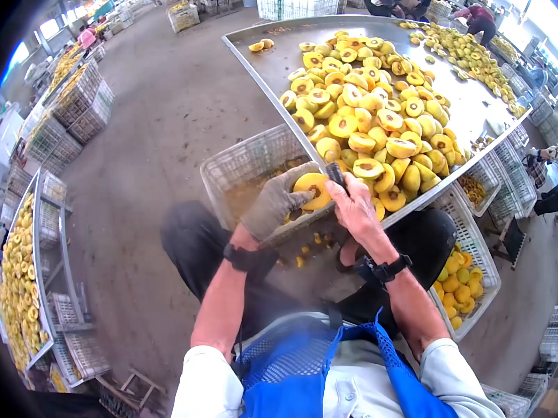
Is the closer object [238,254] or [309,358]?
[309,358]

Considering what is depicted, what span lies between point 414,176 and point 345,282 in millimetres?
541

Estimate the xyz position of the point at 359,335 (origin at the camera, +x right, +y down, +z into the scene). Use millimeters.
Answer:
(145, 235, 325)

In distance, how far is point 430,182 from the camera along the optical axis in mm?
444

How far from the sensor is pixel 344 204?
1.137 feet

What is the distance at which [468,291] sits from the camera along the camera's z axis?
1.795 feet

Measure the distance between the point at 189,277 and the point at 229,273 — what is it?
4.75 inches

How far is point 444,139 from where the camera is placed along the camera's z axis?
0.459 meters

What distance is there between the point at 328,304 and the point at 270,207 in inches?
11.51

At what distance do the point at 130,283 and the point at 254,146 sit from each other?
0.906 meters

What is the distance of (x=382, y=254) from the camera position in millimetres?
312

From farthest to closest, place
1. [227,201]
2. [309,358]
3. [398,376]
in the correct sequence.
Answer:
1. [227,201]
2. [309,358]
3. [398,376]

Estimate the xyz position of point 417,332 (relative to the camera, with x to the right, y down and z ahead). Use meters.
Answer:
(0.237, 0.216, 0.268)

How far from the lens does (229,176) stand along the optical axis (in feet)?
2.827

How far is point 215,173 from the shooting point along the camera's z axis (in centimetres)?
79.9

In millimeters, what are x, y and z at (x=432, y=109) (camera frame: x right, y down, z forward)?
(510, -349, 531)

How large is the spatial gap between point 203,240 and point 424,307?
42.2 centimetres

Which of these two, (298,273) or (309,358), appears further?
(298,273)

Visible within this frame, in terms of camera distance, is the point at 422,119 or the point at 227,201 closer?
the point at 422,119

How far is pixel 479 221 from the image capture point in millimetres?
722

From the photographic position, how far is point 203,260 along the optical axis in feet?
1.293

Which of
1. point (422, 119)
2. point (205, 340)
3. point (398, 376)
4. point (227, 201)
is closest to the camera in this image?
point (398, 376)

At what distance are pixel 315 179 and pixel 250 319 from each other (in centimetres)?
32.7
